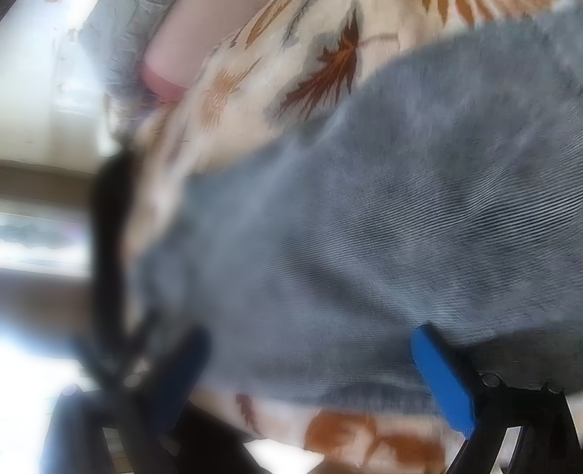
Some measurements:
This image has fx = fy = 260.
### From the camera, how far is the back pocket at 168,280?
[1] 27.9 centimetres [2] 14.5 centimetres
[1] 27.9 centimetres

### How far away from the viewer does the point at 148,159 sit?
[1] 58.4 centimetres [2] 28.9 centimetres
[1] 58.4 centimetres

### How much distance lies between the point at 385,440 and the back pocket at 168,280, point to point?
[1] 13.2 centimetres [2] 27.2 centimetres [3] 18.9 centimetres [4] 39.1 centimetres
[2] 27.2 centimetres

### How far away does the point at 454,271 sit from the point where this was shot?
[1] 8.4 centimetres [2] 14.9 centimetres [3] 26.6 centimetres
[1] 8.4 centimetres

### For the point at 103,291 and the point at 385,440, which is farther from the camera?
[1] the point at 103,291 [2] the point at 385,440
[1] the point at 103,291

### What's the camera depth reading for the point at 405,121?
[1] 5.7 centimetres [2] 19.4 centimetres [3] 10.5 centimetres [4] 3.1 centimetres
[3] 10.5 centimetres

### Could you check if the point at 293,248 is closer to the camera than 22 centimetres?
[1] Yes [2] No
[1] Yes

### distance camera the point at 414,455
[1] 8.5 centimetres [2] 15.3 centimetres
[1] 8.5 centimetres

